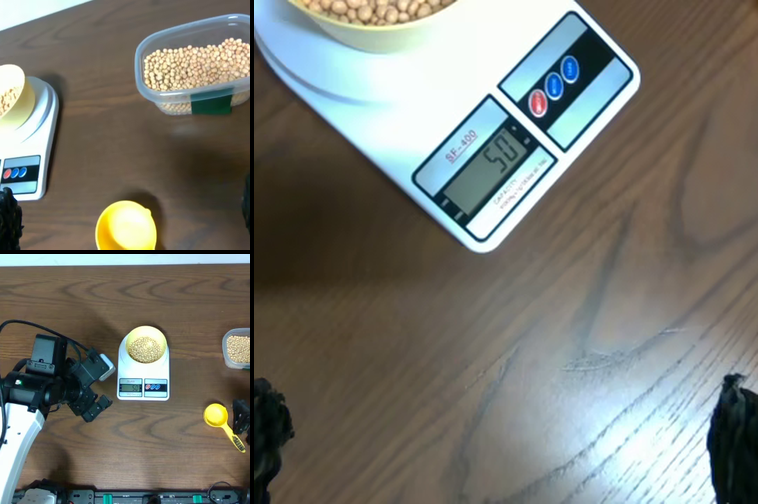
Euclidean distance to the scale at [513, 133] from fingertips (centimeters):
19.7
